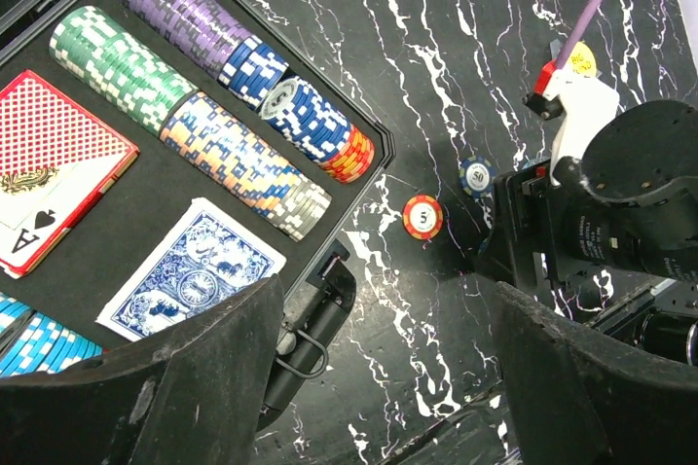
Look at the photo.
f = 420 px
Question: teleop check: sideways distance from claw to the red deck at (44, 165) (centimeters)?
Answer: Left 18.2 cm.

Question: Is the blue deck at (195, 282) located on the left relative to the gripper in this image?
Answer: Yes.

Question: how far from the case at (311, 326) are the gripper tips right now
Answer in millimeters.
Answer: Approx. 185 mm.

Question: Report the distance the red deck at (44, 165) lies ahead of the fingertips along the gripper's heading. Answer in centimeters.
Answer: Approx. 8.9 cm.

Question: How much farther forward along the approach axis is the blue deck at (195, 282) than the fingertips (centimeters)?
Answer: Approx. 5.8 cm.

